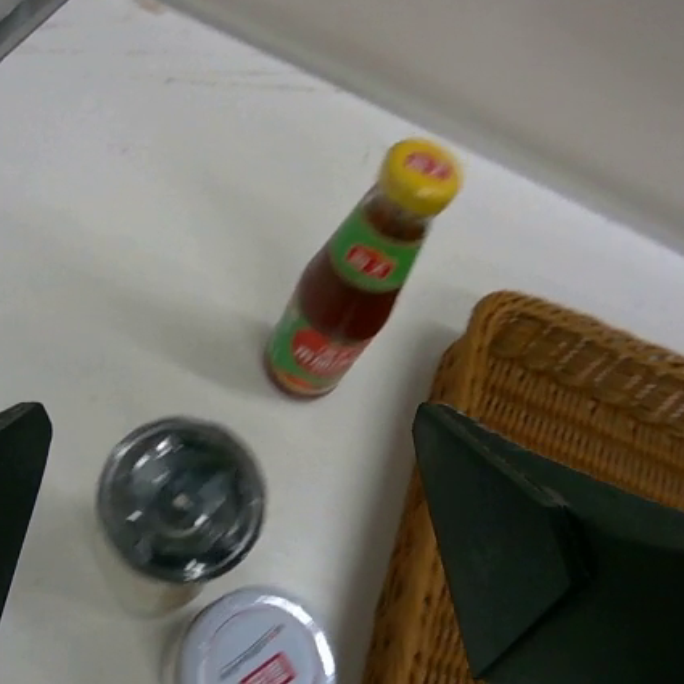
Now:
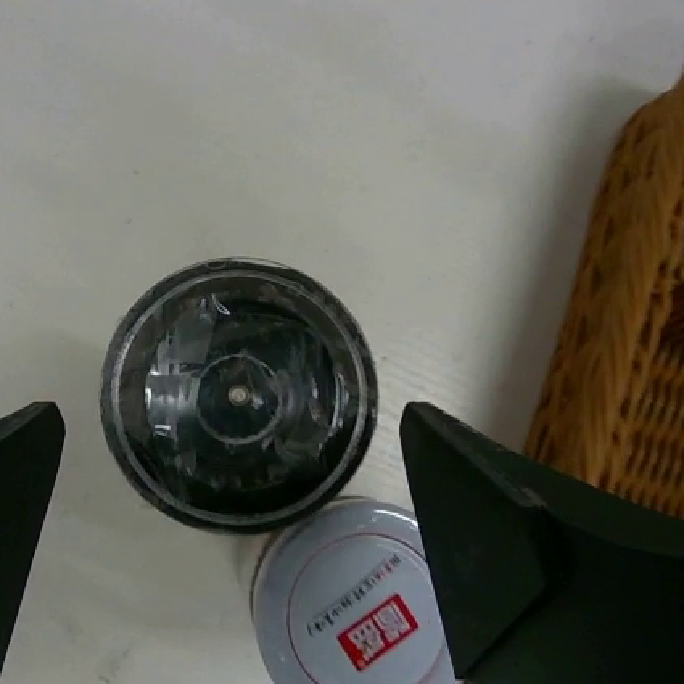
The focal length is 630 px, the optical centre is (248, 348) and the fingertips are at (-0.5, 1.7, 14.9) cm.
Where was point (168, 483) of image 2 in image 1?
[134, 547]
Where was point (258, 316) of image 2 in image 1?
[195, 453]
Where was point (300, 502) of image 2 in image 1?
[214, 566]
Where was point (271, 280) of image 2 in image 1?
[204, 432]
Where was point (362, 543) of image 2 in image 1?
[258, 614]
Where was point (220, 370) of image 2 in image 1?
[171, 484]
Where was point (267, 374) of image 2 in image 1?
[199, 488]
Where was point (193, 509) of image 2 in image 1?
[149, 564]
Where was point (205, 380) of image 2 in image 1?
[162, 489]
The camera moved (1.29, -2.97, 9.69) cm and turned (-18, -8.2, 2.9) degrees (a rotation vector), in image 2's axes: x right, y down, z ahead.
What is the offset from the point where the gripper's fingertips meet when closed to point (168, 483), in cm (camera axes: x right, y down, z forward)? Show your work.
Same point in image 1: (134, 547)
Lens distortion: small
Without the rotation = (134, 547) rotated by (18, 8.2, -2.9) degrees = (234, 344)
Disparity in y = 344 - 483 = -139 px
Pixels from centre = 344 - 348 = -4 px
Depth = (focal length × move down - pixels from centre × move ahead) / disparity = (630 × (-2.97) - (-4) × 9.69) / (-139) = (-1871.1 - (-38.76)) / (-139) = -1832.34 / (-139) = 13.2 cm
Right of the camera = (x - centre x) × depth / focal length = (168 - 248) × 13.2 / 630 = -1.7 cm
Down from the camera = (y - centre y) × depth / focal length = (483 - 348) × 13.2 / 630 = 2.8 cm
Offset = (right, down, depth) - fingertips = (-1.7, 2.8, 13.2) - (-0.5, 1.7, 14.9) = (-1.2, 1.1, -1.7) cm
If I closed now, would that point be between the fingertips? yes
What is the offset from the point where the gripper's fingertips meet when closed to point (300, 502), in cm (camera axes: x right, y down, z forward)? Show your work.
Same point in image 1: (214, 566)
Lens distortion: small
Without the rotation = (214, 566) rotated by (18, 8.2, -2.9) degrees = (310, 359)
Disparity in y = 359 - 502 = -143 px
Pixels from centre = 359 - 348 = 11 px
Depth = (focal length × move down - pixels from centre × move ahead) / disparity = (630 × (-2.97) - 11 × 9.69) / (-143) = (-1871.1 - 106.59) / (-143) = -1977.69 / (-143) = 13.8 cm
Right of the camera = (x - centre x) × depth / focal length = (300 - 248) × 13.8 / 630 = 1.1 cm
Down from the camera = (y - centre y) × depth / focal length = (502 - 348) × 13.8 / 630 = 3.4 cm
Offset = (right, down, depth) - fingertips = (1.1, 3.4, 13.8) - (-0.5, 1.7, 14.9) = (1.6, 1.7, -1.1) cm
If I closed now, would that point be between the fingertips? yes
